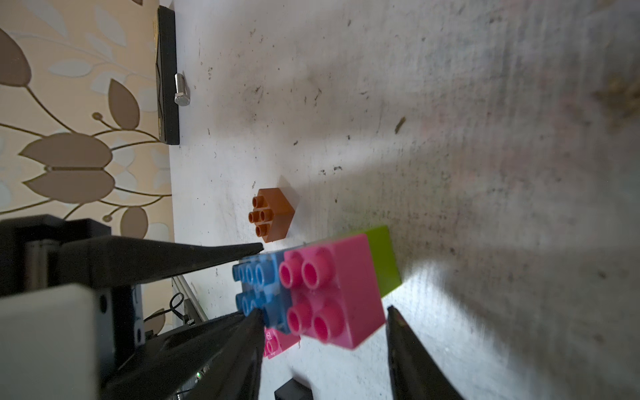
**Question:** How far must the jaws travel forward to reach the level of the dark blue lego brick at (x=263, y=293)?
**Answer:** 0.9 cm

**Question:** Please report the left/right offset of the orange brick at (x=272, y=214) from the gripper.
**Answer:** left 4.4 cm

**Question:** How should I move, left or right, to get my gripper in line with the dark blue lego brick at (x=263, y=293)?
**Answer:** left

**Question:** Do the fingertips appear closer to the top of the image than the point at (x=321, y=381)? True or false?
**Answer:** true

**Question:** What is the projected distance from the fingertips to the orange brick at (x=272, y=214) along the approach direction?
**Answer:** 8.9 cm

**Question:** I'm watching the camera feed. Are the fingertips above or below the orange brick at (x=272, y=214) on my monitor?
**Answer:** below

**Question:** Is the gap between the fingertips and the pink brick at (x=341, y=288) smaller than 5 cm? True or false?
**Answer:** true

